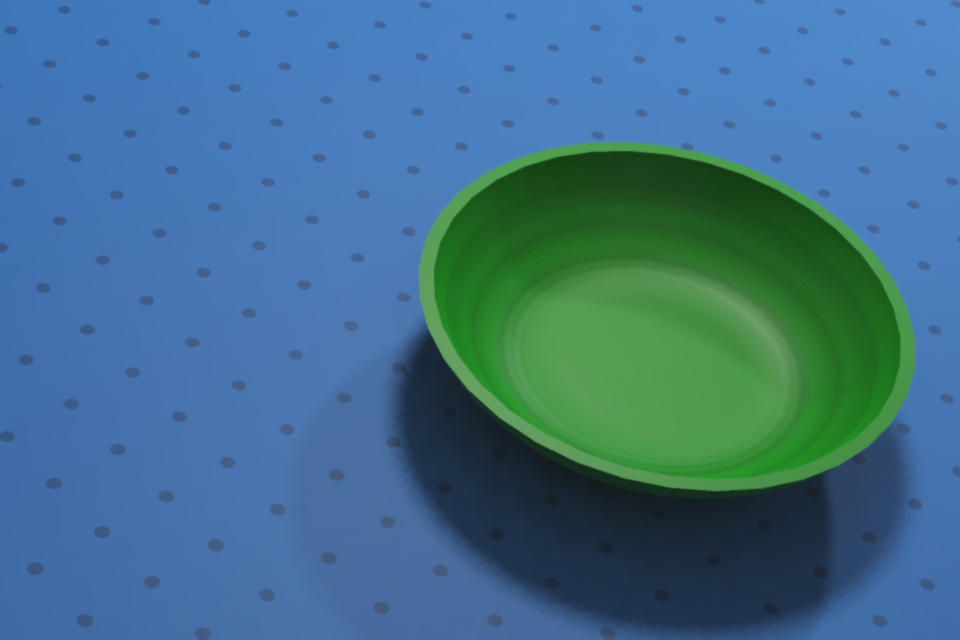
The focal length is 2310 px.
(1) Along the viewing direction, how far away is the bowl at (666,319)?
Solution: 489 mm
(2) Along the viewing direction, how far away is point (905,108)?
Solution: 563 mm
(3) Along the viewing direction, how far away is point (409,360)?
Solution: 474 mm
